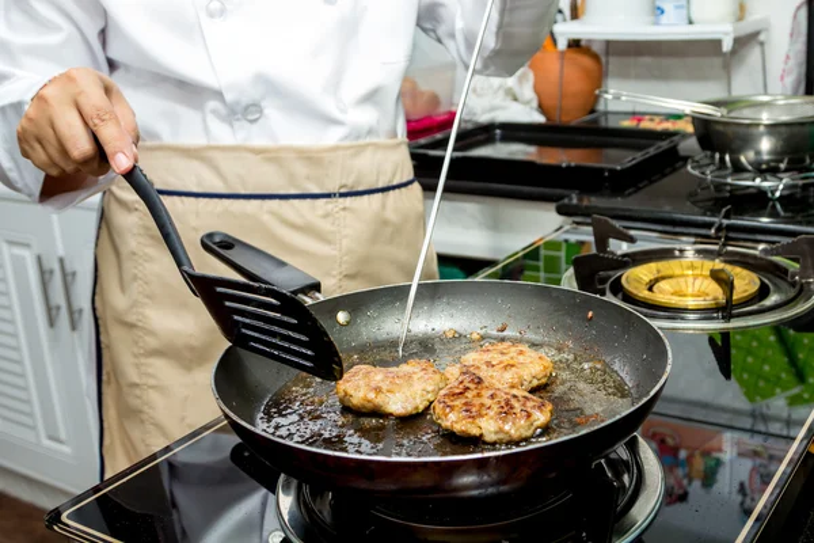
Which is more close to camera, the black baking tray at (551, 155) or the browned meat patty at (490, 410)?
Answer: The browned meat patty, I think.
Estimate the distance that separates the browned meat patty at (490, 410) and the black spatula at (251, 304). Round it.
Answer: They're about 0.16 m apart.
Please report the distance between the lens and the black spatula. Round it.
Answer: About 0.85 m.
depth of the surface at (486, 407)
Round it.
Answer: About 0.84 m from the camera.
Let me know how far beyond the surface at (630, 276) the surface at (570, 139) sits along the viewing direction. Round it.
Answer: About 0.68 m.
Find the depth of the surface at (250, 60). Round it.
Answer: 1.14 m or so.
